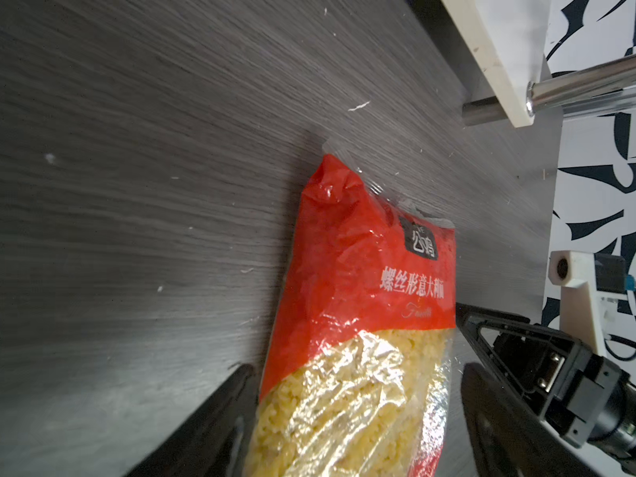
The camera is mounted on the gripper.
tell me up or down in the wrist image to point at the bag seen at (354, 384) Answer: down
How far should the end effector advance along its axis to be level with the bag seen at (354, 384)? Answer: 3.5 centimeters
